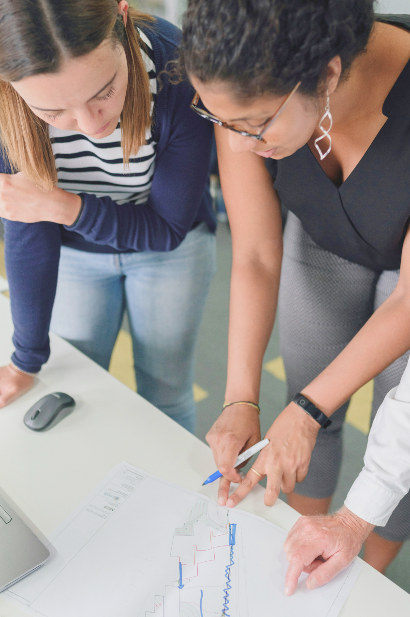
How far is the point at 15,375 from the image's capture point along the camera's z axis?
106 cm

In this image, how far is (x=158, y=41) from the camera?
3.26 feet

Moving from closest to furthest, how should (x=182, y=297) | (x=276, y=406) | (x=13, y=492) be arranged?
(x=13, y=492) < (x=182, y=297) < (x=276, y=406)

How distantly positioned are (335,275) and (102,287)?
493mm

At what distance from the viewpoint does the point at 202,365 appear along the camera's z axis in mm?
2250

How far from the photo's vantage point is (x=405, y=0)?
2.33m

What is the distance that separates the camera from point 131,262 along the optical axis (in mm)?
1238

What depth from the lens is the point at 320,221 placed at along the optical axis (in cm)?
103

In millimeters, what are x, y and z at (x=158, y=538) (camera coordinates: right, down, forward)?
(-65, 319, 811)

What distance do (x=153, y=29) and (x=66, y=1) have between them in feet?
0.88

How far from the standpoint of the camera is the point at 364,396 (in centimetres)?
212

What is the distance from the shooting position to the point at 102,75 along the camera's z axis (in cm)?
83

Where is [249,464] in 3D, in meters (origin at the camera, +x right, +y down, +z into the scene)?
(0.13, 0.46, 1.72)

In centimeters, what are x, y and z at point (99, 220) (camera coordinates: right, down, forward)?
(-18, -15, 102)

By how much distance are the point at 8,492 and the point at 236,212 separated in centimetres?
61

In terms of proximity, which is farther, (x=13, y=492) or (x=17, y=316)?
(x=17, y=316)

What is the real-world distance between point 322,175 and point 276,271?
0.75 feet

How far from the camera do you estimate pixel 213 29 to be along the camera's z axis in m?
0.65

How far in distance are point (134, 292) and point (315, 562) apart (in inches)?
27.6

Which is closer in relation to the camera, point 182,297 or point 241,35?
point 241,35

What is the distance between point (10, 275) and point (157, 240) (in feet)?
0.91

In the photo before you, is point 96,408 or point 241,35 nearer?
point 241,35

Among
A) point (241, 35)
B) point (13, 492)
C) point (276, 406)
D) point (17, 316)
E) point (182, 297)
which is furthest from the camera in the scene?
point (276, 406)
